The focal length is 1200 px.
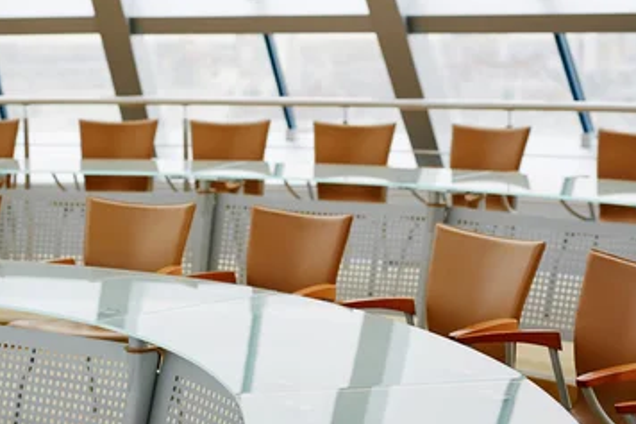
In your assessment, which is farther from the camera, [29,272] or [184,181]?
[184,181]

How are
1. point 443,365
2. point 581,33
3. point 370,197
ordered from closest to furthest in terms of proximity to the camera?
point 443,365 < point 370,197 < point 581,33

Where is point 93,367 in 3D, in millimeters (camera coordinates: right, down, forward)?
(-755, 524, 4014)

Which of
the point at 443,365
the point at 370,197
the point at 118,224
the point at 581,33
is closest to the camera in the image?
the point at 443,365

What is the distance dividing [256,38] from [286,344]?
832cm

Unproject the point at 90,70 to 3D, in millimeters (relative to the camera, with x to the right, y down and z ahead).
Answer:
(-2298, -1425, 12025)

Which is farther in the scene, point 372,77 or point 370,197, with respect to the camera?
point 372,77

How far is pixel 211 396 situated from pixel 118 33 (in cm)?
803

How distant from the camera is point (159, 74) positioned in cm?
1190

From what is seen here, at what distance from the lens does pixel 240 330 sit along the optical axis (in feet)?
11.7

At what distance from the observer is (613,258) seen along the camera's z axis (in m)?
4.00

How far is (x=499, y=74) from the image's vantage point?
36.0 ft

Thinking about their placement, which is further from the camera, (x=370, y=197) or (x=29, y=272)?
(x=370, y=197)

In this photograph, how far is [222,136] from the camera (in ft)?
25.1

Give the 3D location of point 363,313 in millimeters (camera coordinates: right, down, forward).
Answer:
(144, 323, 3819)

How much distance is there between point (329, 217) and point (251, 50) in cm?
683

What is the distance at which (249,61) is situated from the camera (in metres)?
11.7

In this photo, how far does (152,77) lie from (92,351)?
7.93 m

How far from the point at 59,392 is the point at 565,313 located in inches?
93.4

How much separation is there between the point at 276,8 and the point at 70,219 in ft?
15.9

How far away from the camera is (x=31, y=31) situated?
440 inches

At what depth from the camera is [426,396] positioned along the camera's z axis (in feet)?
9.69

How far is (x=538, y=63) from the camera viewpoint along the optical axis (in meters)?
10.8
